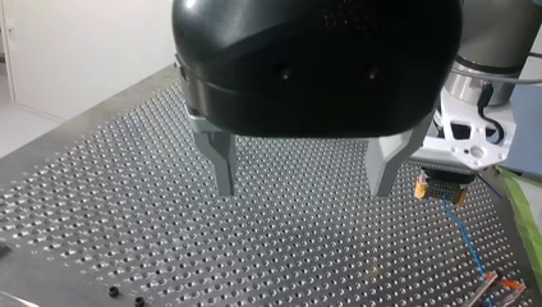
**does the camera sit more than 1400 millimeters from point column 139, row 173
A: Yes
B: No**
B

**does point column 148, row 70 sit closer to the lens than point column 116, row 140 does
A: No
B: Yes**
A

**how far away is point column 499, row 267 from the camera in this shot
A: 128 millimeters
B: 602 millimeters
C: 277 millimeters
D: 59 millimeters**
B

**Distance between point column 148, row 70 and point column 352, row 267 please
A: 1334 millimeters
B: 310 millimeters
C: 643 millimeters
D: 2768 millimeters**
A

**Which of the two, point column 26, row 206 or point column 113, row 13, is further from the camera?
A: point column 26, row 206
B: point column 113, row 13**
B

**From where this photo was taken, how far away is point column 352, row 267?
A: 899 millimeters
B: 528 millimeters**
B

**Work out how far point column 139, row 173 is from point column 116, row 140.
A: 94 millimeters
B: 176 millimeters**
A

